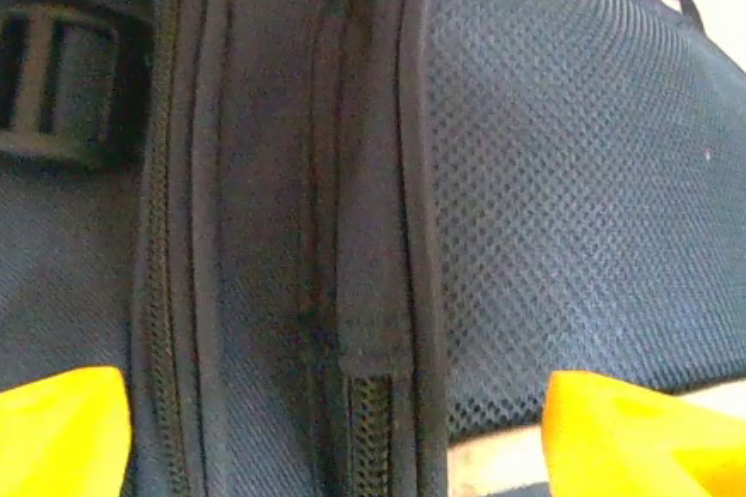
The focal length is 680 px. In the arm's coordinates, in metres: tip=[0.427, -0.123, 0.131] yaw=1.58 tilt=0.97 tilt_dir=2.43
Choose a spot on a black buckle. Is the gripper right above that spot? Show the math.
Black buckle: at (46, 82)
Where the gripper would land: (24, 352)
Gap right in the picture ~ -0.018 m (measured parallel to the ground, though from here the point appears right of the landing spot)
Gap up in the picture ~ 0.058 m
Picture right, in the arm's axes = (cos(yaw), sin(yaw)) = (cos(1.58), sin(1.58)) = (-0.009, 1.000)
Picture up, in the arm's axes = (-sin(yaw), cos(yaw)) = (-1.000, -0.009)
Move = gap right * picture right + gap up * picture up = -0.018 * (-0.009, 1.000) + 0.058 * (-1.000, -0.009) = (-0.058, -0.019) m
Goal = tip + move = (0.427, -0.123) + (-0.058, -0.019) = (0.369, -0.142) m
Distance to move = sqrt((-0.058)**2 + (-0.019)**2) = 0.061 m
Lined up (within 0.02 m)? 0.061 >= 0.02, so no
